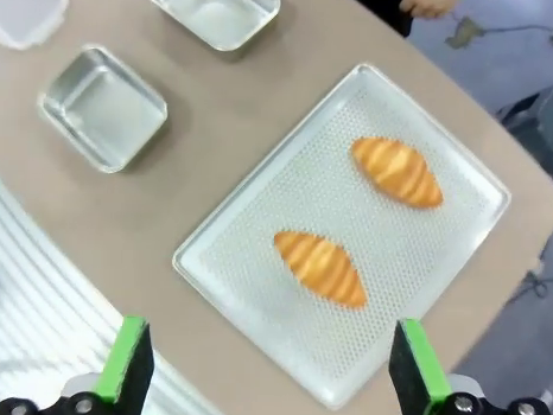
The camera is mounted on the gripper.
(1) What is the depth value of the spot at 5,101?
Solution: Somewhere near 60.8 cm.
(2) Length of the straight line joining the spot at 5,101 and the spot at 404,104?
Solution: Straight line: 64.7 cm.
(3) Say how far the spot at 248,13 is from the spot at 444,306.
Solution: They're about 53.0 cm apart.
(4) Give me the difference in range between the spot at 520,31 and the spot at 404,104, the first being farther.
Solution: Depth difference is 100.3 cm.
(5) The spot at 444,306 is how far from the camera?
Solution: Depth: 56.7 cm.
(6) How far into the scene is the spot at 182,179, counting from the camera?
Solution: 59.0 cm.
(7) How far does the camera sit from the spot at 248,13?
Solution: 62.5 cm from the camera.
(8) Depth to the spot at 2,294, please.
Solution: 69.9 cm or so.
